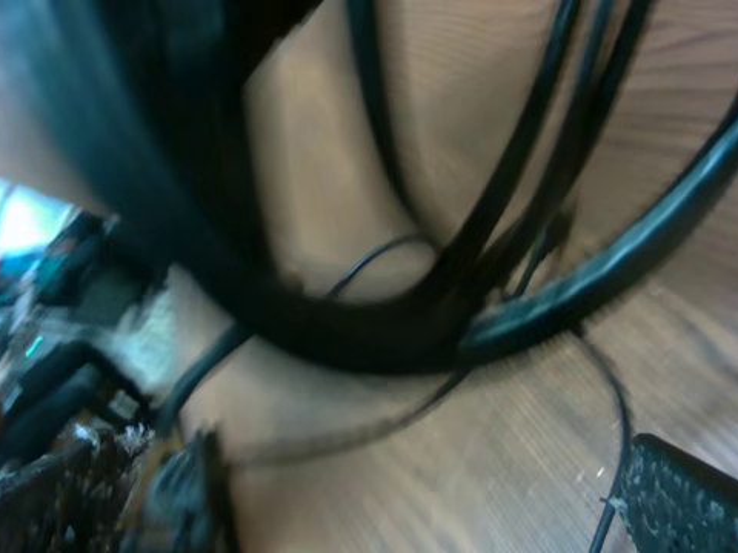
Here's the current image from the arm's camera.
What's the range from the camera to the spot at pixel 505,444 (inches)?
Looks like 10.4 in.
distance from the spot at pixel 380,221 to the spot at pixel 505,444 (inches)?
approx 8.4 in
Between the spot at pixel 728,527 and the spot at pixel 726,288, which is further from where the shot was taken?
That would be the spot at pixel 726,288.
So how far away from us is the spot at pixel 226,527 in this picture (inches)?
Maybe 16.9 in.
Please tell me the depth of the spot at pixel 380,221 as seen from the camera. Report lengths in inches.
It's 16.4 in away.
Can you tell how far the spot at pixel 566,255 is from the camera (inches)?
Maybe 10.7 in.
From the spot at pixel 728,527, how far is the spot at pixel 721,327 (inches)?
Roughly 6.7 in in a straight line.
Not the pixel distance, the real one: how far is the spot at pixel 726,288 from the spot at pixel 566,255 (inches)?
The distance is about 3.1 in.
